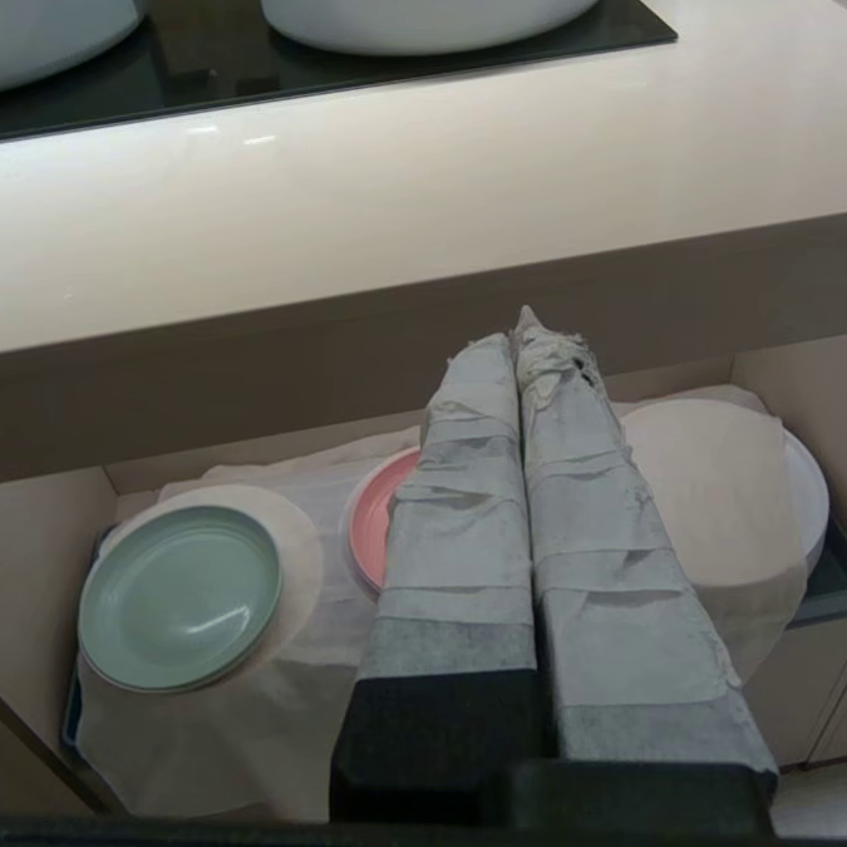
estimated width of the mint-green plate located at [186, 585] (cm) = 18.5
